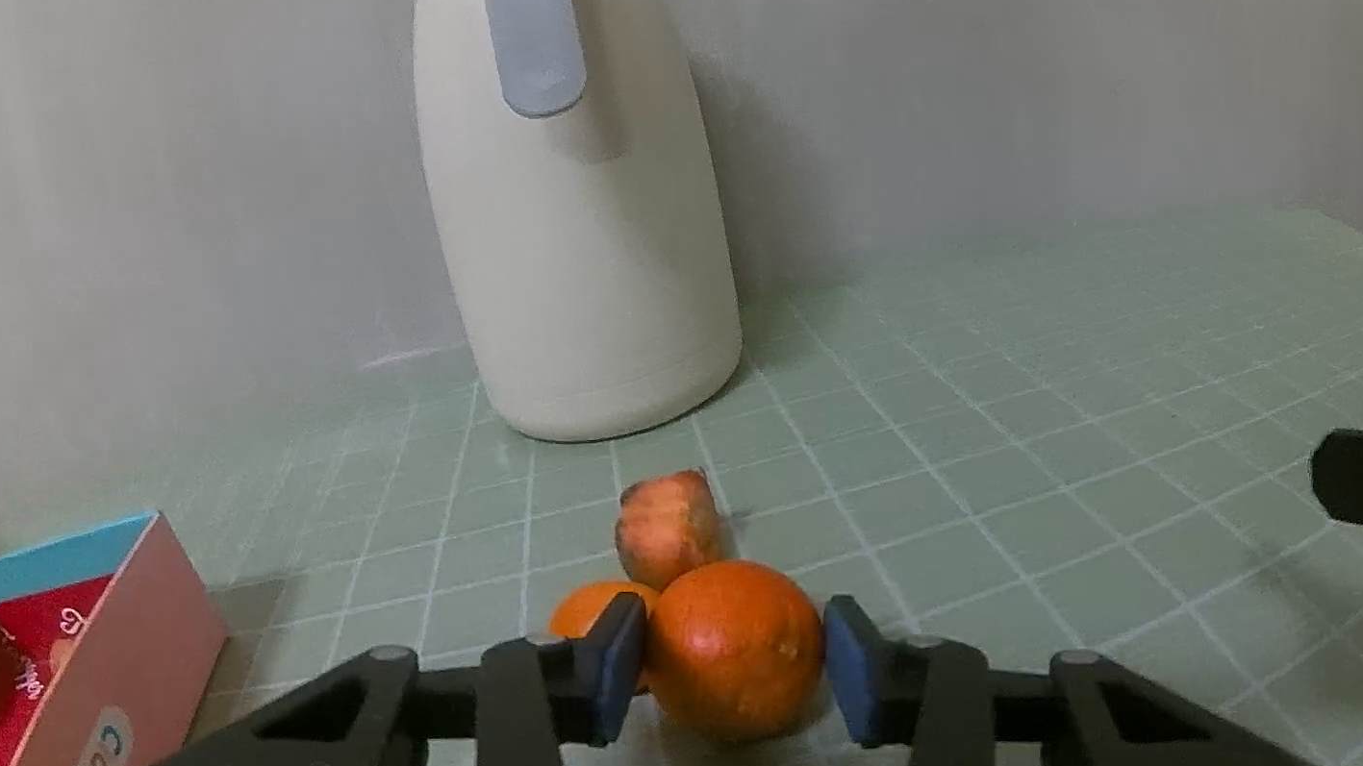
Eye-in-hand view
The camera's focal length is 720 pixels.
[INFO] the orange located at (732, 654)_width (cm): 4
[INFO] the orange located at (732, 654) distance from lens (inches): 5
